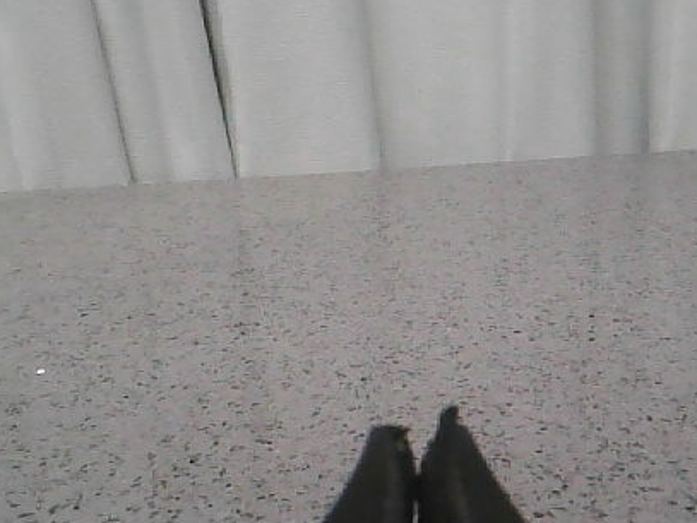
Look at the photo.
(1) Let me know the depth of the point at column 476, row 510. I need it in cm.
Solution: Roughly 8.9 centimetres from the viewpoint.
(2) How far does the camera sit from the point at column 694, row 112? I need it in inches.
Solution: About 23.3 inches.
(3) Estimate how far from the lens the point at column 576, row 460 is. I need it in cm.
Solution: 27.5 centimetres from the camera.
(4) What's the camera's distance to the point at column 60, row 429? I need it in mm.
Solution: Its depth is about 322 millimetres.
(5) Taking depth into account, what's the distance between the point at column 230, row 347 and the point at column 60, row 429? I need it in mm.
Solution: Straight line: 77 millimetres.
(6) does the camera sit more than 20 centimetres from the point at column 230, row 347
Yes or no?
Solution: yes
